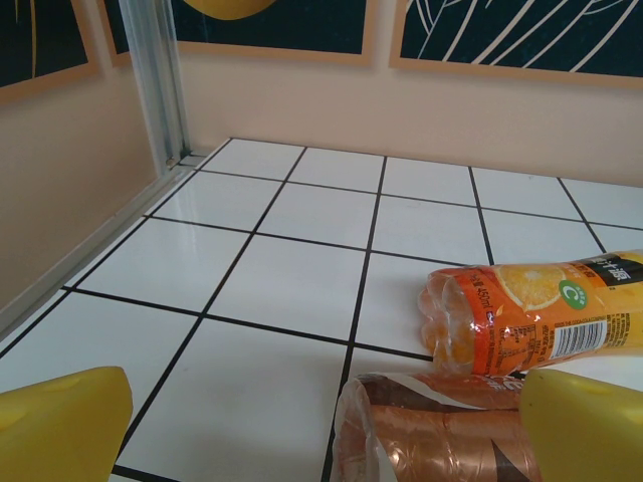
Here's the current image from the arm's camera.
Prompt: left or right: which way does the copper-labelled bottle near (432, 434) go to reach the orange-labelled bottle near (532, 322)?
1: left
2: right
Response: 2

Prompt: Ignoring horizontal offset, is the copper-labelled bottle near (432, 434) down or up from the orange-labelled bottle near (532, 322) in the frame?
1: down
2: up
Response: 1

